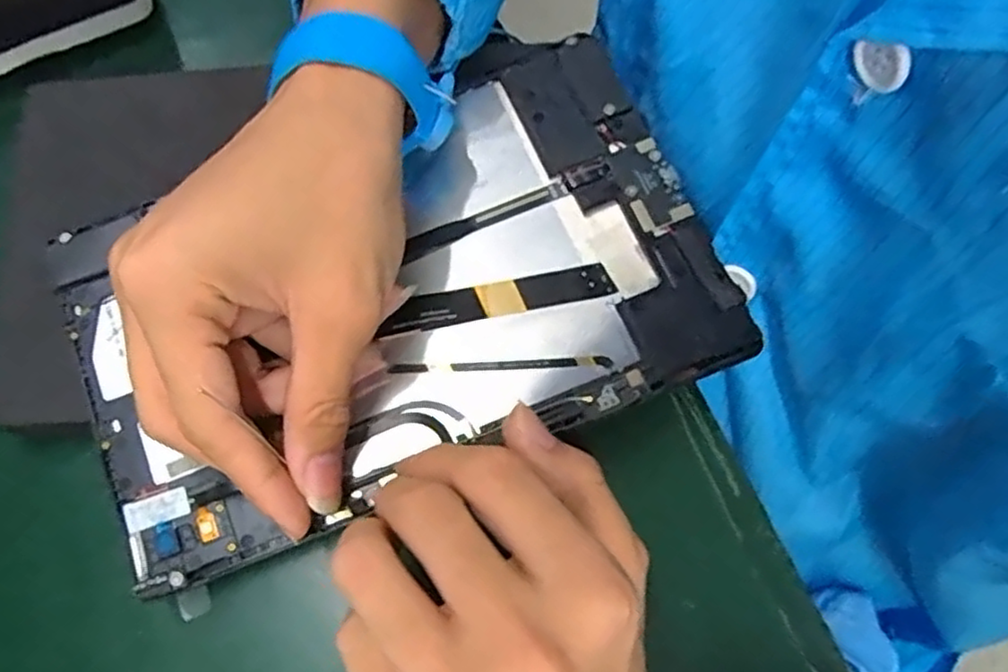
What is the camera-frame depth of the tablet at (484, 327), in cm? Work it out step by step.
Opposite edges: (92, 431), (674, 174)
Real size parallel to the image plane ~ 24.4 cm
Size in the image = sqrt((674 - 92)**2 + (431 - 174)**2) = 636 px
Focal length ~ 690 px
Distance = focal length * real size / size in the image = 690 * 24.4 / 636 = 26.5 cm
